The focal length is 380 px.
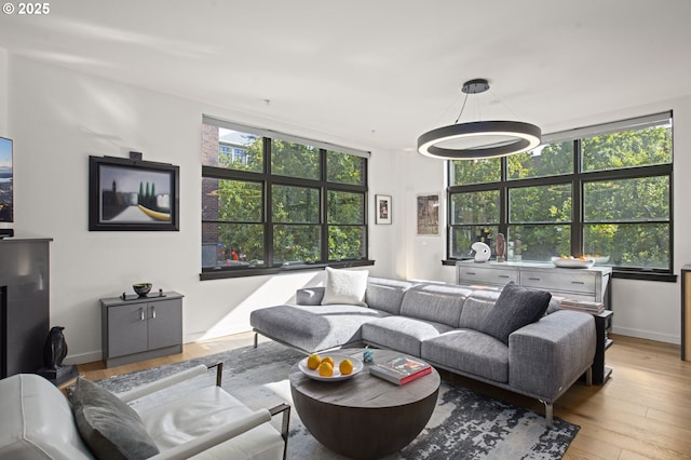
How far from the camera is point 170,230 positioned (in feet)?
13.5

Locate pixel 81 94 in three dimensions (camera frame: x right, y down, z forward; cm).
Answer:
(-252, -129, 360)

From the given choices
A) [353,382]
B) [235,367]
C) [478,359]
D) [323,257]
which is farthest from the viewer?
[323,257]

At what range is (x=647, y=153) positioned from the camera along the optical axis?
14.7 ft

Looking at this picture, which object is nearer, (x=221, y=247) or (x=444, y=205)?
(x=221, y=247)

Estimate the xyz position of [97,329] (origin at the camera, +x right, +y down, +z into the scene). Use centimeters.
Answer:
(-241, 97, 367)

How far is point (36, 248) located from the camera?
317 centimetres

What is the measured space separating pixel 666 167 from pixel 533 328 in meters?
3.19

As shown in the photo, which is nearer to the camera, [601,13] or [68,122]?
[601,13]

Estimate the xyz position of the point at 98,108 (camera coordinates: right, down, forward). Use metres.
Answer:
(-2.41, -1.19, 3.69)

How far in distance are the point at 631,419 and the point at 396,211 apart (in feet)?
15.2

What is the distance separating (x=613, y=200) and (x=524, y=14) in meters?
3.22

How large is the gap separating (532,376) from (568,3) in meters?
2.43

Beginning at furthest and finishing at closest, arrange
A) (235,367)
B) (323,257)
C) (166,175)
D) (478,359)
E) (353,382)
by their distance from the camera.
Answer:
(323,257), (166,175), (235,367), (478,359), (353,382)

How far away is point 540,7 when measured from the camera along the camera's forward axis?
2473 mm

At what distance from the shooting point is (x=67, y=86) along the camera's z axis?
3521 mm

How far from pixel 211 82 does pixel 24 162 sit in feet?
5.84

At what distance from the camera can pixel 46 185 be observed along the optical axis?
341 centimetres

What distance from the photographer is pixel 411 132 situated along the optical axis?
5578 mm

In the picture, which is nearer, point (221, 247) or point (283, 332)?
point (283, 332)

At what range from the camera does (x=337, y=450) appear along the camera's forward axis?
2.05 meters

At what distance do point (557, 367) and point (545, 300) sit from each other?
576mm

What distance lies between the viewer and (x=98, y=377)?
3.26 meters
